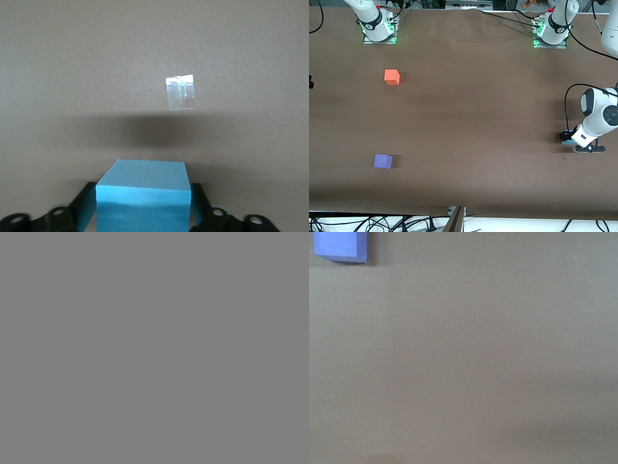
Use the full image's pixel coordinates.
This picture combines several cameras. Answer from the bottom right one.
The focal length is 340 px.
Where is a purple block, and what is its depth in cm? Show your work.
Position in the image: (339, 235)
Edge pixels: (313, 235), (367, 235)
Size in the image = 367 − 313 = 54 px
Real size ≈ 7.5 cm
Depth = focal length × real size / size in the image = 340 × 7.5 / 54 = 47.2 cm
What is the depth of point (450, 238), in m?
0.52
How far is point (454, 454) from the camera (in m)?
0.60
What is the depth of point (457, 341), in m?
0.56
